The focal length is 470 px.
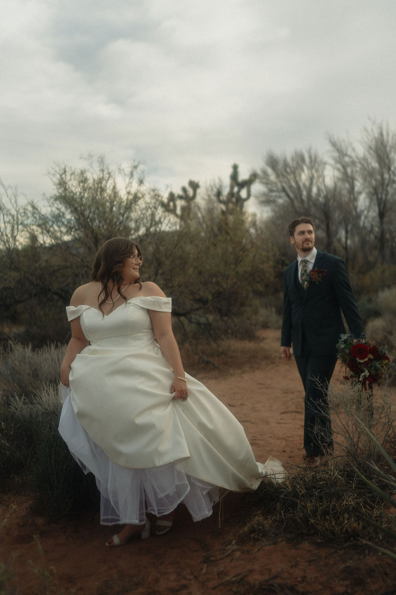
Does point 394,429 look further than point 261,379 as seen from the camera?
No

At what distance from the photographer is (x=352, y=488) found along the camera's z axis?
305 cm

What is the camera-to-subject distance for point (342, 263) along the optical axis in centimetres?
412

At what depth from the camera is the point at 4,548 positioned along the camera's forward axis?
2.86 meters

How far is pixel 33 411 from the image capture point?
4492 mm

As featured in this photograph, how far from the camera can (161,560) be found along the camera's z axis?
2.65m

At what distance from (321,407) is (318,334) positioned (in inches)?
24.6

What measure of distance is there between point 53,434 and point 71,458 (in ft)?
1.18

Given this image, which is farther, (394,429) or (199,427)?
(394,429)

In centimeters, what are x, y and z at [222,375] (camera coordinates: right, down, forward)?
(46, 148, 879)

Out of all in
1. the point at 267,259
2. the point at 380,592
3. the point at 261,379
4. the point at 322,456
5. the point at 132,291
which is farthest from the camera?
the point at 267,259

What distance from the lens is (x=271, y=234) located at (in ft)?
68.0

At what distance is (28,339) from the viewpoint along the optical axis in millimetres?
9180

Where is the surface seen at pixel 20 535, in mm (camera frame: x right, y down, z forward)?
(-1150, 1541, 3020)

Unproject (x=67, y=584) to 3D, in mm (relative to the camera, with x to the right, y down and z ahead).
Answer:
(-682, 1493, 2432)

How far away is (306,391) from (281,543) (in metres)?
1.60

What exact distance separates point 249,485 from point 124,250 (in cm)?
179

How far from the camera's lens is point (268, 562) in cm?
252

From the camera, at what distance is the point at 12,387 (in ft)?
18.7

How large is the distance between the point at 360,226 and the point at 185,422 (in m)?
19.6

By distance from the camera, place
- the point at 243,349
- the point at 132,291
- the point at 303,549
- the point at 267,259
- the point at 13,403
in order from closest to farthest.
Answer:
the point at 303,549 → the point at 132,291 → the point at 13,403 → the point at 243,349 → the point at 267,259

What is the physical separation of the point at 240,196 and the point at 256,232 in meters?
10.7

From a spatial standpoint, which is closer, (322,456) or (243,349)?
(322,456)
